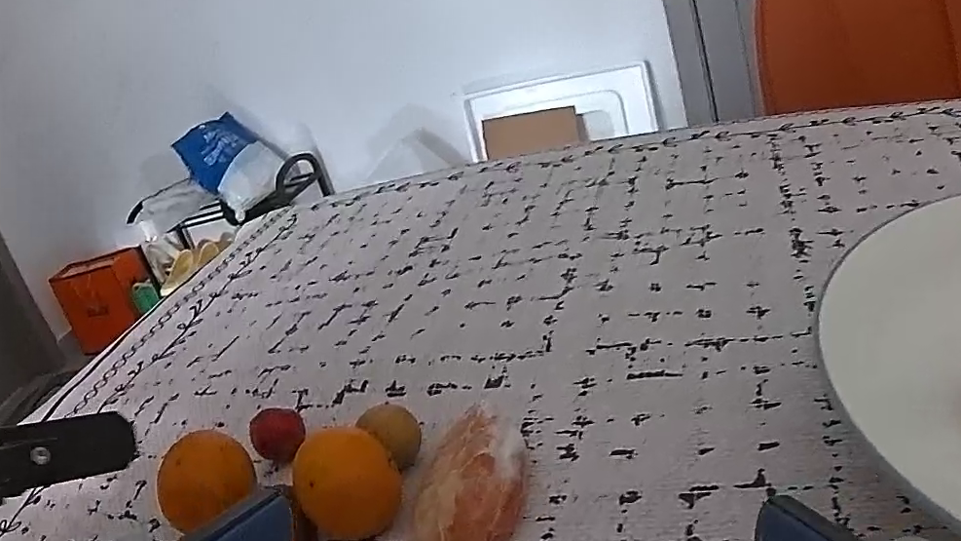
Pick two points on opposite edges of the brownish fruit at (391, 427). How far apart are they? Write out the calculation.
Actual span ≈ 2.4 cm
Edges: (372, 408), (418, 454)
Span in the image = √((418 − 372)² + (454 − 408)²) = 65 px
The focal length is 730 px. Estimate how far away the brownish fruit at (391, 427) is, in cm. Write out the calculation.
Distance from the camera = focal length × actual span / span in the image = 730 × 2.4 / 65 = 27.0 cm
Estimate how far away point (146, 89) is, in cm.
194.2
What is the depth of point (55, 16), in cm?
184.3
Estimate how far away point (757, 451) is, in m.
0.224
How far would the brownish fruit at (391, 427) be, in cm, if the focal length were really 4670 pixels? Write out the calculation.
Distance from the camera = focal length × actual span / span in the image = 4670 × 2.4 / 65 = 172.4 cm
